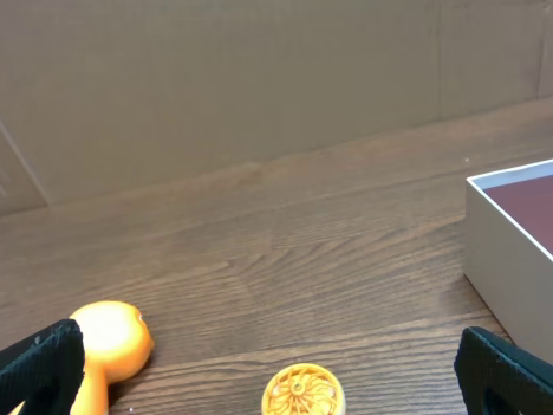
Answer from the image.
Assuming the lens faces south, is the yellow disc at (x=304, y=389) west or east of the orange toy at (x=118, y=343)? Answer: west
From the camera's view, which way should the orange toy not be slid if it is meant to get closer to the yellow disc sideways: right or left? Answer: left
